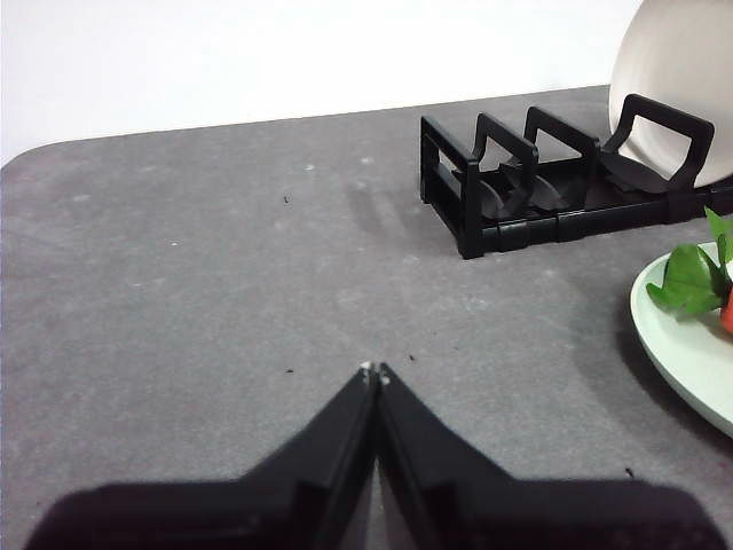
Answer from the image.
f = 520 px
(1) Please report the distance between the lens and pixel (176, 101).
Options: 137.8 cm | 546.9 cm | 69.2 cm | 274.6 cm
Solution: 69.2 cm
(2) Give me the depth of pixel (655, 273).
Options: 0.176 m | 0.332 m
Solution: 0.332 m
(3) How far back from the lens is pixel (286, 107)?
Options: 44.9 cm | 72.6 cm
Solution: 72.6 cm
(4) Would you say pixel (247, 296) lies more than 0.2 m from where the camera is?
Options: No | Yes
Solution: Yes
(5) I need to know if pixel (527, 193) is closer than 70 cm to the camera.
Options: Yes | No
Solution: Yes
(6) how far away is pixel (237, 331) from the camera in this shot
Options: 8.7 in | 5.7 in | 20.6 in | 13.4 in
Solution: 13.4 in
